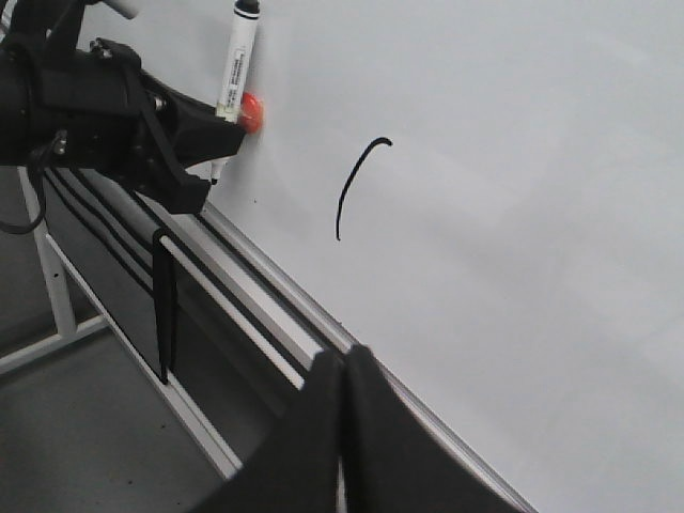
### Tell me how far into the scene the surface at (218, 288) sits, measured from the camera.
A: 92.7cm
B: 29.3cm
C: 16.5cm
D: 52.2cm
D

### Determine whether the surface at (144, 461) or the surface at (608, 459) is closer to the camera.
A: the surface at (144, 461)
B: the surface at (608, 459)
B

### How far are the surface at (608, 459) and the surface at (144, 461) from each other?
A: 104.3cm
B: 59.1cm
A

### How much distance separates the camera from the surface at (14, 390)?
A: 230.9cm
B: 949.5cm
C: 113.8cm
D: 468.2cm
C

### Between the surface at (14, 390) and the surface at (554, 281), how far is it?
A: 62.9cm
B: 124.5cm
B

